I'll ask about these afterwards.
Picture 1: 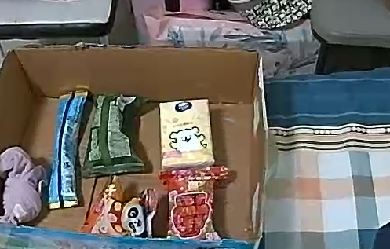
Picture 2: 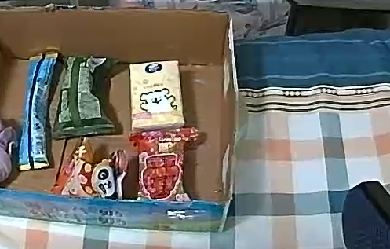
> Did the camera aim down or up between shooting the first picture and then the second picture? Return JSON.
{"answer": "down"}
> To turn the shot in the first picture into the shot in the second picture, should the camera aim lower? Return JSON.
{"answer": "yes"}
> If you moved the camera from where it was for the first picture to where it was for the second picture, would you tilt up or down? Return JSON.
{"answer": "down"}
